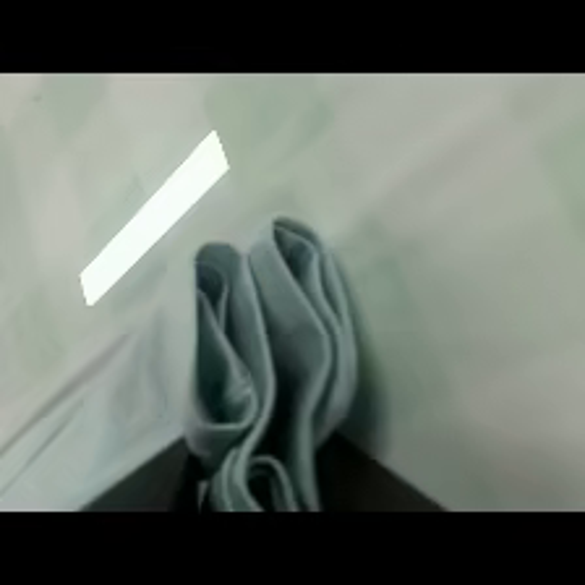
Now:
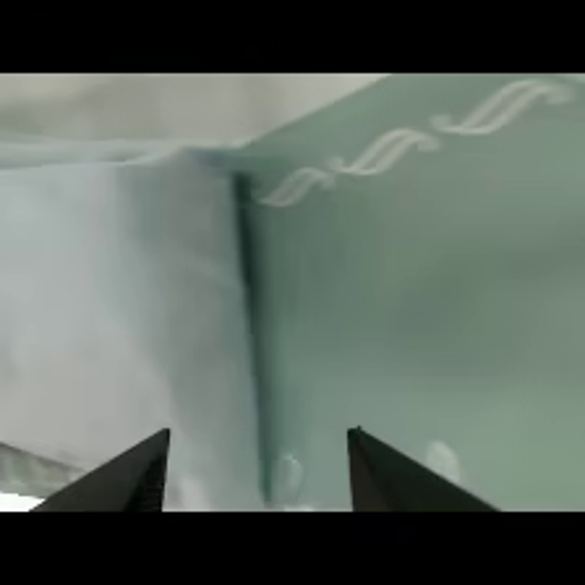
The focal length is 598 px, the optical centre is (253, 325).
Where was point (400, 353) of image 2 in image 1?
out of view
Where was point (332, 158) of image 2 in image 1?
out of view
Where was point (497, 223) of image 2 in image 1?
out of view
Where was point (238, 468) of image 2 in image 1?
out of view
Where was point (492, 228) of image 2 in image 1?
out of view
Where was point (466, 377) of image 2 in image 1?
out of view
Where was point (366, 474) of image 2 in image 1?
on the gripper
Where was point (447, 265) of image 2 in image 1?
out of view
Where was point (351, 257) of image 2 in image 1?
out of view
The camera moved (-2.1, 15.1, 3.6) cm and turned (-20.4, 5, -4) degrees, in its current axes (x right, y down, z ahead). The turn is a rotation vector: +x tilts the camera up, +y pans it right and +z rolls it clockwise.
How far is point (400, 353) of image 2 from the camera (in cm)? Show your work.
In image 1: out of view, so can't triangulate
Depth: about 18.4 cm
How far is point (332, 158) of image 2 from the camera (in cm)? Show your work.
In image 1: out of view, so can't triangulate
Depth: about 18.2 cm
